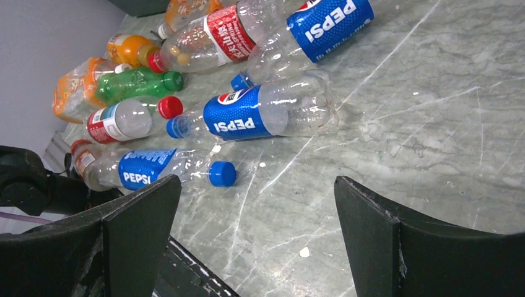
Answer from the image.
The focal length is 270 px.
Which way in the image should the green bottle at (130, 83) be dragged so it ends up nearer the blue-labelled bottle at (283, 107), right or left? right
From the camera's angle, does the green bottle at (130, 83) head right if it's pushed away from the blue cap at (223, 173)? no
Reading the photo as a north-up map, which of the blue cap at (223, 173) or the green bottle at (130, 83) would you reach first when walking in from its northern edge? the green bottle
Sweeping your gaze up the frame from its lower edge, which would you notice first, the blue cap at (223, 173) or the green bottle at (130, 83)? the blue cap
